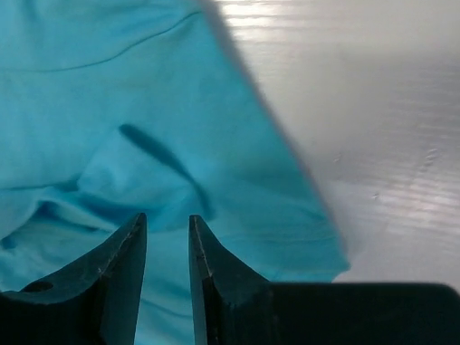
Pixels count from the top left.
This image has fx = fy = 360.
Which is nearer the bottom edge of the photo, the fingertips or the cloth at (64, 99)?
the fingertips
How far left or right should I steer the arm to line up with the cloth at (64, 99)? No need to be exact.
6 cm to the left
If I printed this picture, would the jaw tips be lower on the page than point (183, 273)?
no
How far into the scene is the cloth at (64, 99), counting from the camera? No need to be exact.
roughly 19 cm
